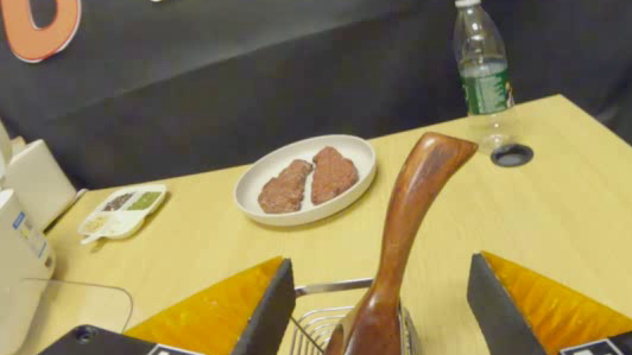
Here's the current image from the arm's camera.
the brown wooden spoon at <408, 230> depth from viewpoint ... 17.4cm
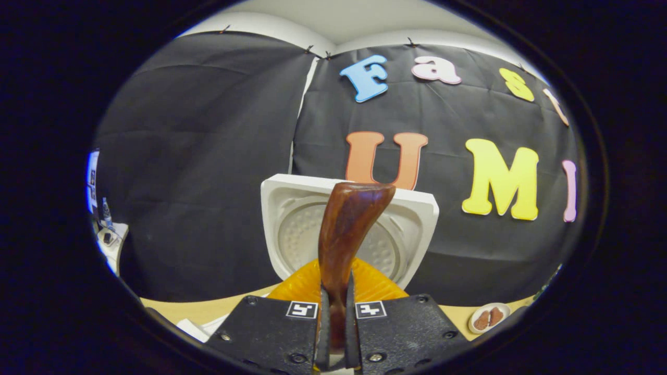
the spoon at <346, 229> depth from viewpoint ... 7.8cm
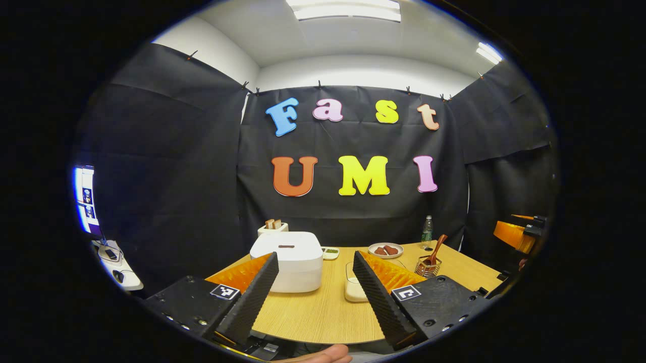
the small green dish at <330, 252> depth from viewpoint ... 77.4cm
